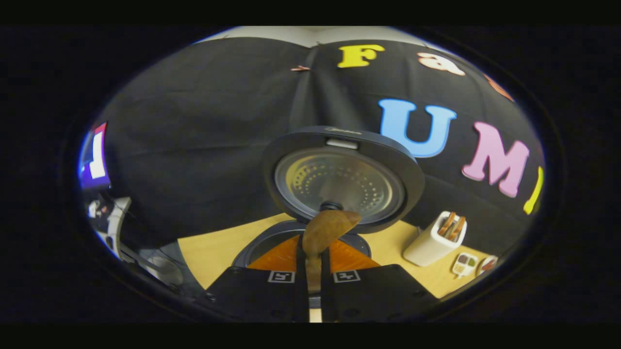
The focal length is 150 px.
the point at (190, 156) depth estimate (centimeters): 47.9
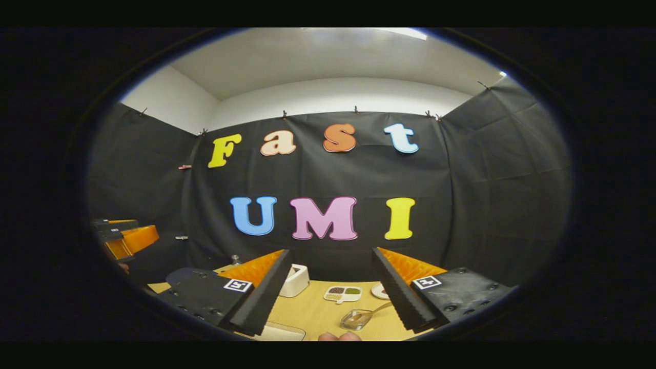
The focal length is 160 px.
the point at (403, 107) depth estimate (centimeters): 79.9
